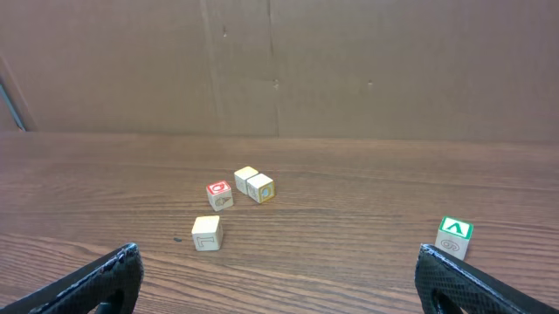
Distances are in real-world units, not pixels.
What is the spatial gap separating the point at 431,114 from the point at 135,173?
0.592m

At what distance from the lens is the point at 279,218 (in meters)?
0.399

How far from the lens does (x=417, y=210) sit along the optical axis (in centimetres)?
38.5

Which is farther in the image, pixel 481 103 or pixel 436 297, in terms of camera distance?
pixel 481 103

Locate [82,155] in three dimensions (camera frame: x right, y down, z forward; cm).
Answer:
(-45.3, 0.0, 65.5)

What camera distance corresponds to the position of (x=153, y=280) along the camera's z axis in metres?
0.320

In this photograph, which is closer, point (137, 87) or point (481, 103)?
point (481, 103)

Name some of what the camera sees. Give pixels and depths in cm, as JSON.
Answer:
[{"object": "brown cardboard wall", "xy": [350, 60], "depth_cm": 54.9}]

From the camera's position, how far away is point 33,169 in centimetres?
60.8

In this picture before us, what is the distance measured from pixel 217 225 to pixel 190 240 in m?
0.053

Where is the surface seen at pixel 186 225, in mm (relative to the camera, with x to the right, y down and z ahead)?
(-129, 99, 402)

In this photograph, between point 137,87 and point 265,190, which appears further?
point 137,87

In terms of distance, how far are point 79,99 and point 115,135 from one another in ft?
0.526

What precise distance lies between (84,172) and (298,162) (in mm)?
437

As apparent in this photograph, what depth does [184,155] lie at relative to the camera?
23.96 inches

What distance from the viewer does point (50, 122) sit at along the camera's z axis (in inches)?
33.92

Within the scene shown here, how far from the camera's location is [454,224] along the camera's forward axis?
1.024 ft

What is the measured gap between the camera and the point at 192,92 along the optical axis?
2.199ft
